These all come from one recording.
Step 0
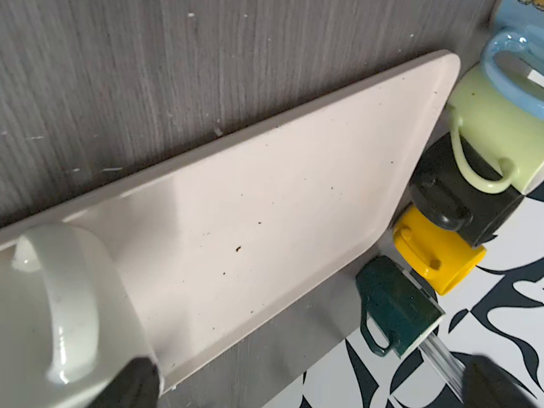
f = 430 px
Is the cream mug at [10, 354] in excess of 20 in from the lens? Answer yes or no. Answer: no
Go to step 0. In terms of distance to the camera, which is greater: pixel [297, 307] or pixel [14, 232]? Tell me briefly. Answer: Pixel [297, 307] sits farther back.
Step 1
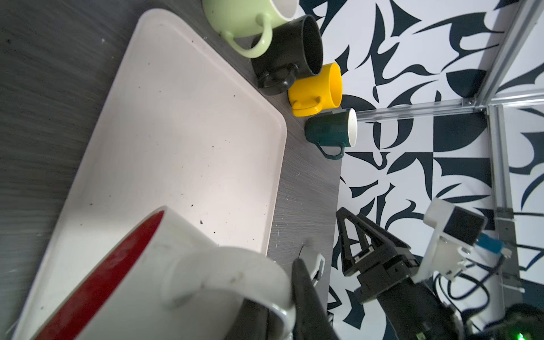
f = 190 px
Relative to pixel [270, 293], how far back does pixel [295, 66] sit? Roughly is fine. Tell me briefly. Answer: About 9 in further away.
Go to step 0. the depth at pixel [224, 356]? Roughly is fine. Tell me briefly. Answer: Estimated at 20 in.
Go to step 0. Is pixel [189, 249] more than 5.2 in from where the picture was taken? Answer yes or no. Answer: yes
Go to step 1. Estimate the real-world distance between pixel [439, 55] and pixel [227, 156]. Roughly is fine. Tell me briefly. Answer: Approximately 24 in.
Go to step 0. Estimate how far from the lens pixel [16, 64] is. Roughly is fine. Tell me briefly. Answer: Its depth is about 6 in.
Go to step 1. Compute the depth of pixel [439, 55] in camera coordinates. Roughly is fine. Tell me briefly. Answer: That's 20 in.
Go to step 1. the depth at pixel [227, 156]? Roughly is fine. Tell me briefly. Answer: Maybe 11 in.
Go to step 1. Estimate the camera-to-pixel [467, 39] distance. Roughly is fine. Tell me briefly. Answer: Somewhere near 18 in.
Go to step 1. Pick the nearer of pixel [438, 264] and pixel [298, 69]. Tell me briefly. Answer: The nearer one is pixel [438, 264].
